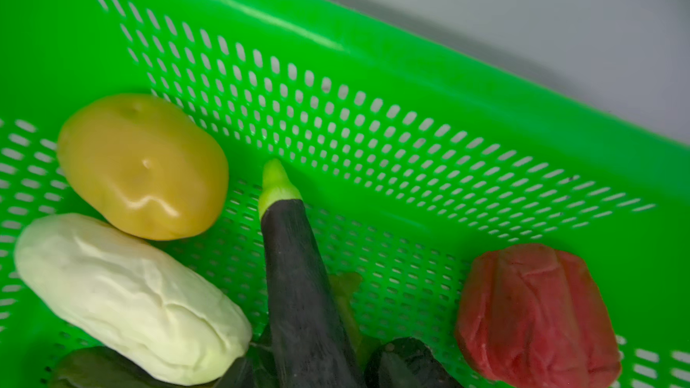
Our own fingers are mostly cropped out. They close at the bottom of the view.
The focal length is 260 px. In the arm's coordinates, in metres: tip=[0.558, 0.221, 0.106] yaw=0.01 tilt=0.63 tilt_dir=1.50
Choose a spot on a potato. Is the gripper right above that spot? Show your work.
Potato: pixel (143, 168)
Going straight down, the gripper lands at: (308, 351)
Error right in the picture ≈ -0.077 m
Error up in the picture ≈ 0.078 m
Picture right, in the arm's axes = (cos(yaw), sin(yaw)) = (cos(0.01), sin(0.01)) = (1.000, 0.010)
Picture up, in the arm's axes = (-sin(yaw), cos(yaw)) = (-0.010, 1.000)
Move = error right * picture right + error up * picture up = -0.077 * (1.000, 0.010) + 0.078 * (-0.010, 1.000) = (-0.078, 0.077) m
New position = tip + move = (0.558, 0.221) + (-0.078, 0.077) = (0.480, 0.298) m
Length of the move = sqrt((-0.078)^2 + 0.077^2) = 0.110 m
Lined up (within 0.02 m)? 0.110 >= 0.02, so no
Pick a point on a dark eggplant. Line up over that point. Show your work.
Dark eggplant: pixel (300, 276)
Going straight down, the gripper lands at: (308, 351)
Error right in the picture ≈ -0.003 m
Error up in the picture ≈ 0.029 m
Picture right, in the arm's axes = (cos(yaw), sin(yaw)) = (cos(0.01), sin(0.01)) = (1.000, 0.010)
Picture up, in the arm's axes = (-sin(yaw), cos(yaw)) = (-0.010, 1.000)
Move = error right * picture right + error up * picture up = -0.003 * (1.000, 0.010) + 0.029 * (-0.010, 1.000) = (-0.003, 0.029) m
New position = tip + move = (0.558, 0.221) + (-0.003, 0.029) = (0.555, 0.250) m
Length of the move = sqrt((-0.003)^2 + 0.029^2) = 0.029 m
Already lined up (within 0.02 m)? 0.029 >= 0.02, so no
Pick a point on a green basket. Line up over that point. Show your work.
Green basket: pixel (389, 136)
Going straight down, the gripper lands at: (308, 351)
Error right in the picture ≈ 0.039 m
Error up in the picture ≈ 0.091 m
Picture right, in the arm's axes = (cos(yaw), sin(yaw)) = (cos(0.01), sin(0.01)) = (1.000, 0.010)
Picture up, in the arm's axes = (-sin(yaw), cos(yaw)) = (-0.010, 1.000)
Move = error right * picture right + error up * picture up = 0.039 * (1.000, 0.010) + 0.091 * (-0.010, 1.000) = (0.038, 0.091) m
New position = tip + move = (0.558, 0.221) + (0.038, 0.091) = (0.596, 0.312) m
Length of the move = sqrt(0.038^2 + 0.091^2) = 0.099 m
Already lined up (within 0.02 m)? 0.099 >= 0.02, so no
